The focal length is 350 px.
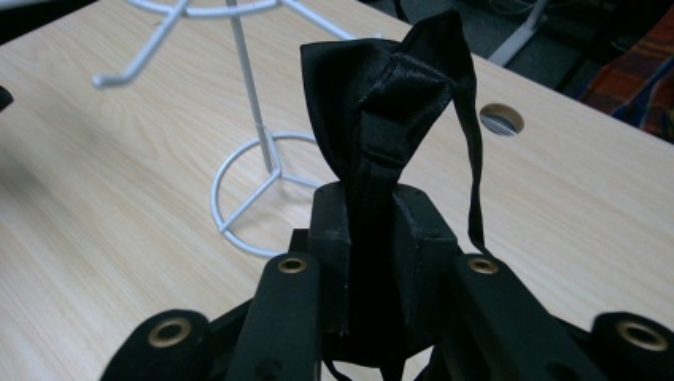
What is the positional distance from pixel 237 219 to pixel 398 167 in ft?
0.828

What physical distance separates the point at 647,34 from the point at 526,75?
1.842 ft

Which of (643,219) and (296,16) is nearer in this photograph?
(643,219)

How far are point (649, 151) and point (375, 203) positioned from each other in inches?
16.80

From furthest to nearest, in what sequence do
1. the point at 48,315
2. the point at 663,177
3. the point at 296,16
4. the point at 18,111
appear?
the point at 296,16 → the point at 18,111 → the point at 663,177 → the point at 48,315

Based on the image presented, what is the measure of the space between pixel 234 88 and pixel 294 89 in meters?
0.071

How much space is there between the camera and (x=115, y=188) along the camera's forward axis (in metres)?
0.331

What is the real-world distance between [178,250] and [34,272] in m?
0.118

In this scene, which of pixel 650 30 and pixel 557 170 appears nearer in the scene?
pixel 557 170

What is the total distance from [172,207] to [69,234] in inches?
3.56

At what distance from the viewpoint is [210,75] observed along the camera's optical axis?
1.364 ft

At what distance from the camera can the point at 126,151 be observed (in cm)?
35.5

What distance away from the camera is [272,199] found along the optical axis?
0.328 metres

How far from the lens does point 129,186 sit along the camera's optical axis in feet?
1.090

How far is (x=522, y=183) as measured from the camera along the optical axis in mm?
342

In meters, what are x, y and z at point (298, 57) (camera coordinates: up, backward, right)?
(0.167, -0.435, -0.048)

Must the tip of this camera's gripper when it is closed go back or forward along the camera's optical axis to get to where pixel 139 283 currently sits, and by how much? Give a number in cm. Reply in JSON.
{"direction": "forward", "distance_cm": 17.2}

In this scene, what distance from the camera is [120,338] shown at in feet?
0.858

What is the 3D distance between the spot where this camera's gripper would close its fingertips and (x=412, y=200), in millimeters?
25

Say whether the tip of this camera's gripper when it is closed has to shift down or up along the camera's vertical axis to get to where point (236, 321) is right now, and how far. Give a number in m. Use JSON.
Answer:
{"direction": "down", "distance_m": 0.020}

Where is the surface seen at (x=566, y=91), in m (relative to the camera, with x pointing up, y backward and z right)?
(0.287, -0.994, 0.668)

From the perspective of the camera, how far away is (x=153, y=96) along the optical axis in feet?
1.300

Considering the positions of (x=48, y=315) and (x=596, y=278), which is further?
(x=596, y=278)

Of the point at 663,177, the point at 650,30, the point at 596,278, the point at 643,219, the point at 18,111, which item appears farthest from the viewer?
the point at 650,30

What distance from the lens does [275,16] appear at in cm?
47.9

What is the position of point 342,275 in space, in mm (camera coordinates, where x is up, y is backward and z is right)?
(-19, -77, 1)

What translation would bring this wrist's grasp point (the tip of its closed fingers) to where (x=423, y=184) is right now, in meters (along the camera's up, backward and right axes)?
(0.012, -0.226, 0.077)
